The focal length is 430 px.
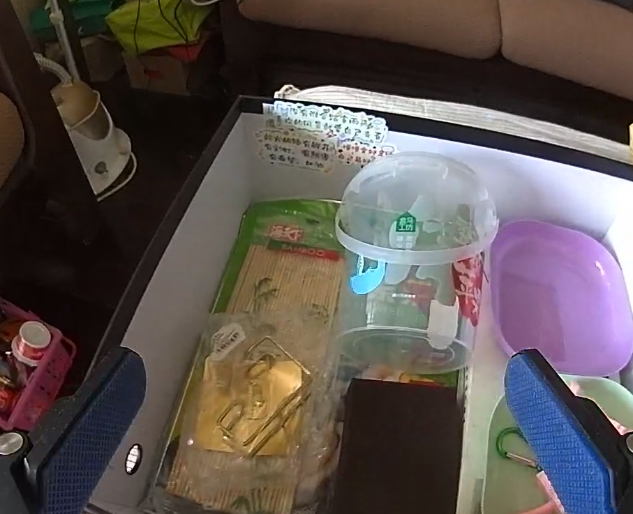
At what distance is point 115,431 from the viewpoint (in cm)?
8.7

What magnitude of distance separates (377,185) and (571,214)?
18.0 centimetres

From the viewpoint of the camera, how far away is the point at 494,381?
257 millimetres

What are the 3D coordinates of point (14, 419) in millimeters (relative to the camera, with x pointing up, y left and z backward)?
(-274, 490, -539)

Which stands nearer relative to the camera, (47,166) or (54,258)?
(47,166)

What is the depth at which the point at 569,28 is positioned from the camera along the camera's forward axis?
761 mm

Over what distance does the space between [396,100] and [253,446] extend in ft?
1.300

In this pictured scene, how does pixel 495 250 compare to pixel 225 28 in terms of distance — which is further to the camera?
pixel 225 28

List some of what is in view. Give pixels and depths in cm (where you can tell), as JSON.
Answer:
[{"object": "pink basket", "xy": [28, 378], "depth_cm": 58.5}, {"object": "dark brown box", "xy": [398, 462], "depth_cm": 23.0}, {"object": "purple dish", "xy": [562, 293], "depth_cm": 28.1}, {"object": "bamboo mat pack", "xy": [272, 279], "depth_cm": 32.8}, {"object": "clear plastic tub", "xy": [408, 258]}]

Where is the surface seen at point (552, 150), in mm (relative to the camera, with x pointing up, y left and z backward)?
(77, -176, -280)

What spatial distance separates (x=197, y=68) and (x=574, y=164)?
44.20 inches

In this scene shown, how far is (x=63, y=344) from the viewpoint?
26.73 inches

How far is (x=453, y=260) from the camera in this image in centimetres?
23.6

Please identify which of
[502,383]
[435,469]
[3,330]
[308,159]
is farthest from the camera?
[3,330]

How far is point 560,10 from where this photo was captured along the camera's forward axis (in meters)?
0.788

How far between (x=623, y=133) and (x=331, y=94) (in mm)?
877

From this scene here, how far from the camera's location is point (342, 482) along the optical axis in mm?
223

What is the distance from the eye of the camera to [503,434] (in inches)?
9.29
